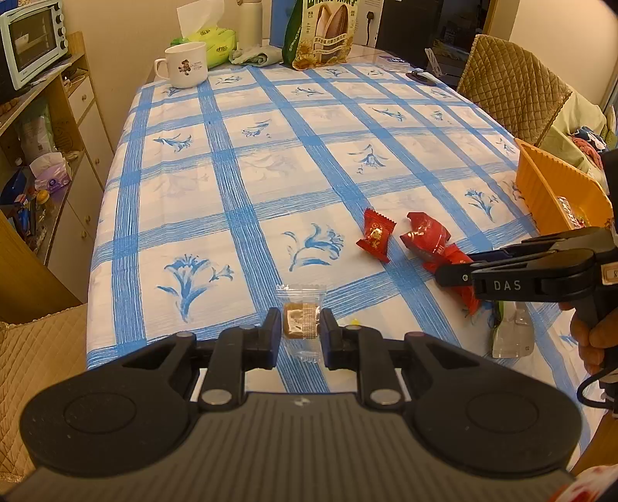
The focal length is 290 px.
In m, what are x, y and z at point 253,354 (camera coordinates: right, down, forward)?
(-0.016, 0.037, 0.091)

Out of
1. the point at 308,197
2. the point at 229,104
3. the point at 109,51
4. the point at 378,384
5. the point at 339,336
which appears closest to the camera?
the point at 378,384

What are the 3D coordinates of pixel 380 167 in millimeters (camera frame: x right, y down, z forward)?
(99, -96, 346)

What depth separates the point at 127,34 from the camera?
82.4 centimetres

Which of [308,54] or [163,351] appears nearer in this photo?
[163,351]

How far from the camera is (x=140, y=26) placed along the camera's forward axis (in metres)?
0.821

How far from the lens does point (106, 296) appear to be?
0.694 feet

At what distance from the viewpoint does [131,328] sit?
0.197 meters

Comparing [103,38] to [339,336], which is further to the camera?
[103,38]

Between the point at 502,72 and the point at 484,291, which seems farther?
the point at 502,72

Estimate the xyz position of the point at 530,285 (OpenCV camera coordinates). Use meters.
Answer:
(0.132, 0.024, 0.126)

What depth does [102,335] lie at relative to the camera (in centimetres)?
19.0

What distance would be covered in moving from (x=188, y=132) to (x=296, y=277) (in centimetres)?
28.0

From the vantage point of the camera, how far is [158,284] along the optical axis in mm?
224

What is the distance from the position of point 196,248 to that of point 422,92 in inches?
23.81

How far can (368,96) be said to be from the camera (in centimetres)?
49.2

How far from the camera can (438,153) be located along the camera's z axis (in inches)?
15.30

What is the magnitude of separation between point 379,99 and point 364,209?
1.056 feet

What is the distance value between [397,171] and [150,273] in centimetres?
30.4

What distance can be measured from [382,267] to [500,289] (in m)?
0.115

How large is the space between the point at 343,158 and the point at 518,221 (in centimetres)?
26.1

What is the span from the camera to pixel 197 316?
8.32 inches

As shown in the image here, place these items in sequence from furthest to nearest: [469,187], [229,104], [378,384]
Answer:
1. [229,104]
2. [469,187]
3. [378,384]
